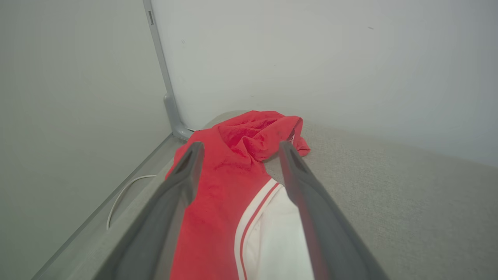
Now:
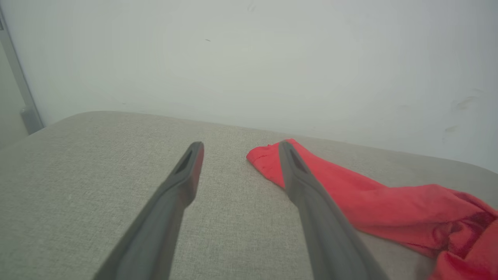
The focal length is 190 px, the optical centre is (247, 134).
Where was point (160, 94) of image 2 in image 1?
[295, 92]
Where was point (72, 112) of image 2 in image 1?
[207, 102]
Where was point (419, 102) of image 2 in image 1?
out of view
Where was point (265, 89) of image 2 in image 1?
[439, 95]
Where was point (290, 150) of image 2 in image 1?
moved
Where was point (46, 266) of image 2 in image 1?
out of view
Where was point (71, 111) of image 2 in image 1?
[206, 101]
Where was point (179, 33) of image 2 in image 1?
[337, 23]
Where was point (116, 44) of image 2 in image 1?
[259, 38]
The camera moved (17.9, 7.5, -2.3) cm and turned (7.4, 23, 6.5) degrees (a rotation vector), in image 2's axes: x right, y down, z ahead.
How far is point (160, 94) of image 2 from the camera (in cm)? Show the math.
In image 1: (295, 92)
Lens distortion: small
Without the rotation = (295, 92) rotated by (-7.4, -23, -6.5) degrees = (214, 117)
Shift in x = 214 − 160 = 54 px
Pixels from centre = 214 − 247 = -33 px
Depth = (focal length × move right − pixels from centre × move ahead) / shift = (190 × 17.9 − (-33) × (-2.3)) / 54 = (3401 − 75.9) / 54 = 3325.1 / 54 = 61.6 cm
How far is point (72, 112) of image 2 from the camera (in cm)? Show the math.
In image 1: (207, 102)
Lens distortion: too large to triangulate
Estimated depth ≈ 65.2 cm
